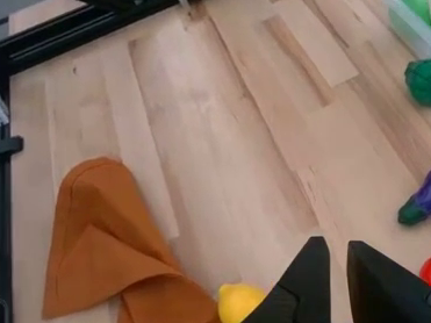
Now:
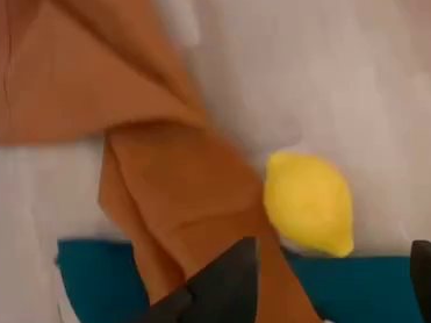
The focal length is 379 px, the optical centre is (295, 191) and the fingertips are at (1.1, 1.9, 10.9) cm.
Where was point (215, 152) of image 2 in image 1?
[189, 290]
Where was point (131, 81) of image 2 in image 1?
[139, 259]
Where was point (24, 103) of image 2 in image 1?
[68, 286]
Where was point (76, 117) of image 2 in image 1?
[101, 288]
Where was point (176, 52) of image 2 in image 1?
[164, 241]
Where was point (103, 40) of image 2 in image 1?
[121, 240]
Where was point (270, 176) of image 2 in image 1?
[221, 297]
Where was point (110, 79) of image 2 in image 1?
[127, 260]
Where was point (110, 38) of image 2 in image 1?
[126, 238]
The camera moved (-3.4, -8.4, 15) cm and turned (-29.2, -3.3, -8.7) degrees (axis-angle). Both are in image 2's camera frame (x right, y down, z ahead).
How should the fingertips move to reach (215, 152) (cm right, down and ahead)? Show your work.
Match in image 1: (189, 290)
Lens distortion: small
With the camera's turn undone = (189, 290) rotated by (29.2, 3.3, 8.7) degrees = (213, 78)
Disparity in y = 78 − 152 = -74 px
Pixels from centre = 78 − 191 = -113 px
Depth = (focal length × move down − pixels from centre × move ahead) ÷ disparity = (379 × (-8.4) − (-113) × 15) ÷ (-74) = (-3183.6 − (-1695)) ÷ (-74) = -1488.6 ÷ (-74) = 20.1 cm
Right of the camera = (x − centre x) × depth ÷ focal length = (215 − 295) × 20.1 ÷ 379 = -4.2 cm
Down from the camera = (y − centre y) × depth ÷ focal length = (152 − 191) × 20.1 ÷ 379 = -2.1 cm
Offset = (right, down, depth) − fingertips = (-4.2, -2.1, 20.1) − (1.1, 1.9, 10.9) = (-5.3, -4.0, 9.2) cm
Between the fingers? no
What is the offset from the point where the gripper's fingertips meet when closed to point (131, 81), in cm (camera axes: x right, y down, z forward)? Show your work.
Match in image 1: (139, 259)
Lens distortion: small
With the camera's turn undone = (139, 259) rotated by (29.2, 3.3, 8.7) degrees = (163, 37)
Disparity in y = 37 − 81 = -44 px
Pixels from centre = 37 − 191 = -154 px
Depth = (focal length × move down − pixels from centre × move ahead) ÷ disparity = (379 × (-8.4) − (-154) × 15) ÷ (-44) = (-3183.6 − (-2310)) ÷ (-44) = -873.6 ÷ (-44) = 19.9 cm
Right of the camera = (x − centre x) × depth ÷ focal length = (131 − 295) × 19.9 ÷ 379 = -8.6 cm
Down from the camera = (y − centre y) × depth ÷ focal length = (81 − 191) × 19.9 ÷ 379 = -5.8 cm
Offset = (right, down, depth) − fingertips = (-8.6, -5.8, 19.9) − (1.1, 1.9, 10.9) = (-9.7, -7.7, 9.0) cm
Between the fingers? no
